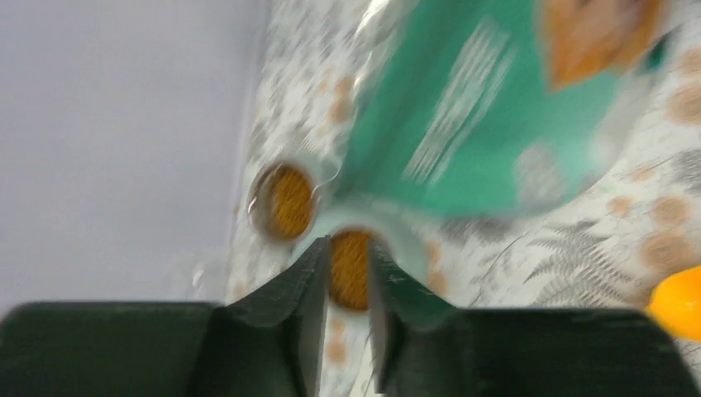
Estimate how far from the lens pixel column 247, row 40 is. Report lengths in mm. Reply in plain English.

That's 647 mm.

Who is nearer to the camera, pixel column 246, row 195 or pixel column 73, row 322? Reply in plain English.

I'd say pixel column 73, row 322.

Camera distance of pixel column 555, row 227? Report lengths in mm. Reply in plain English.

Looks like 394 mm.

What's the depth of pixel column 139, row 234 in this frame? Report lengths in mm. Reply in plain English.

Its depth is about 517 mm.

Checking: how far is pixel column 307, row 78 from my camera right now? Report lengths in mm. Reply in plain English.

Around 589 mm.

